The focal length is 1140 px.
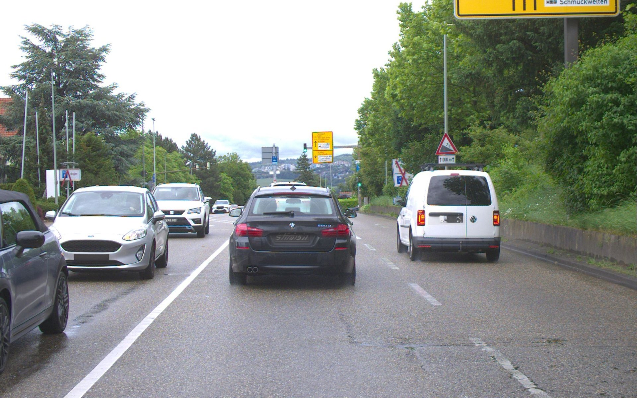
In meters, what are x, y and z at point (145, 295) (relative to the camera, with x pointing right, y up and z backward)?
(-2.17, -1.27, -14.44)

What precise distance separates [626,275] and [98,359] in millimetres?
10741

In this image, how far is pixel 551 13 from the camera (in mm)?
24721

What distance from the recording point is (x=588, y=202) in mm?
23206

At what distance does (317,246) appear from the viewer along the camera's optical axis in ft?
50.2

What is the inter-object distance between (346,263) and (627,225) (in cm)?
672

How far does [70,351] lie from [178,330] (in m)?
1.57

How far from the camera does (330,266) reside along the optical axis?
50.0ft

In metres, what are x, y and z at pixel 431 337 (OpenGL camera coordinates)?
(1.11, -1.36, -10.96)

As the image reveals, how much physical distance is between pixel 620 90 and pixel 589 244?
3236 mm

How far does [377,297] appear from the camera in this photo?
14.6 m

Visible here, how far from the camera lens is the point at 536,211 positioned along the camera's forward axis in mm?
27658

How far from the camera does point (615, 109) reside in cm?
2057

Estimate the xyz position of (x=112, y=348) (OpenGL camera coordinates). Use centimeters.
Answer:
(-180, -134, -1005)

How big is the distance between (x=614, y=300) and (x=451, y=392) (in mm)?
6745

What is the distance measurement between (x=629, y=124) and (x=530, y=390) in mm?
13169

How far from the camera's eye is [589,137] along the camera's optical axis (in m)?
22.5

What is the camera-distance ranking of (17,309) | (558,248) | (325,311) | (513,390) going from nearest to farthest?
(513,390) → (17,309) → (325,311) → (558,248)

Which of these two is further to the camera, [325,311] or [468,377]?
[325,311]

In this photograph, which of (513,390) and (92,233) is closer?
(513,390)

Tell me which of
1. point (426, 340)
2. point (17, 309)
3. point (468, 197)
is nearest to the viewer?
point (17, 309)

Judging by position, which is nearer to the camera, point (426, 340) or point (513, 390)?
point (513, 390)

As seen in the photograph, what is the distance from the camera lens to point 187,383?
27.4 feet
